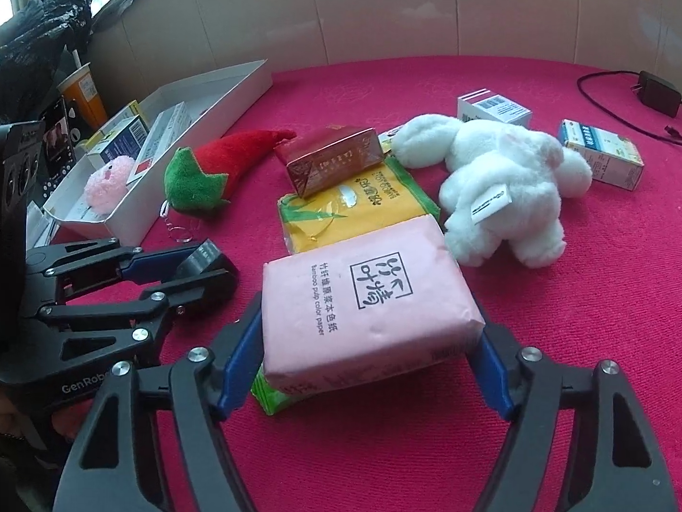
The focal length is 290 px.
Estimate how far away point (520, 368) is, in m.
0.07
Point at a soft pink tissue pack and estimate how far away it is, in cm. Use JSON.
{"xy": [382, 303], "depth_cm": 8.7}
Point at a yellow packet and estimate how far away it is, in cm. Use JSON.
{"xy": [382, 195], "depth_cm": 14.8}
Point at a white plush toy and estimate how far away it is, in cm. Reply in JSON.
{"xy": [486, 156], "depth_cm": 12.8}
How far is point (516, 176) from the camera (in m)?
0.11
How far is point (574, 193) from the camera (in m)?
0.15
